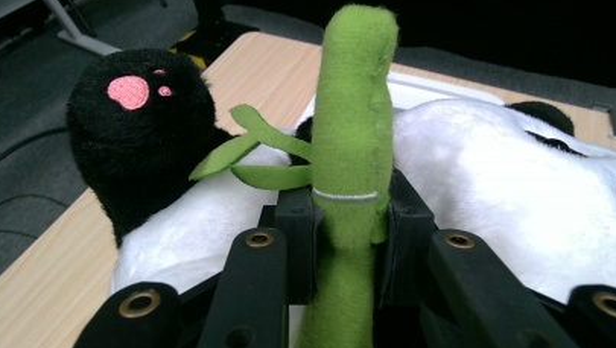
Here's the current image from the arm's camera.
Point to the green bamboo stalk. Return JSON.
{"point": [352, 143]}
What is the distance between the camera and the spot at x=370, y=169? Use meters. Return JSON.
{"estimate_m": 0.08}
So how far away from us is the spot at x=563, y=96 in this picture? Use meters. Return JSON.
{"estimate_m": 1.25}
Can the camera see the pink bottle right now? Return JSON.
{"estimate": false}
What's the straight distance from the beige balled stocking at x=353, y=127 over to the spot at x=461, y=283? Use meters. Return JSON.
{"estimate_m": null}
